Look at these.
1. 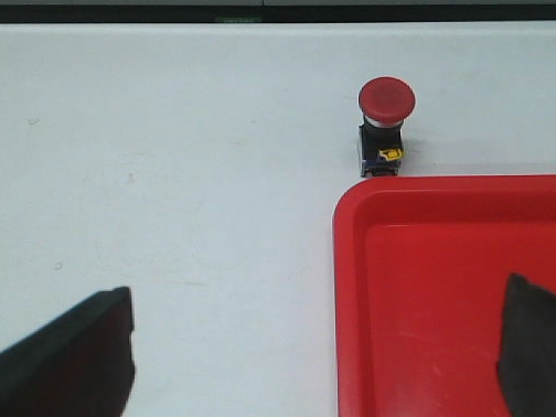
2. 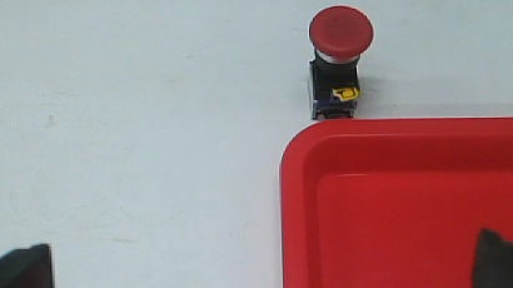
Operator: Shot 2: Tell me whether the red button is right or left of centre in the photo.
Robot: Right.
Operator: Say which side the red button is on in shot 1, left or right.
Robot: Right.
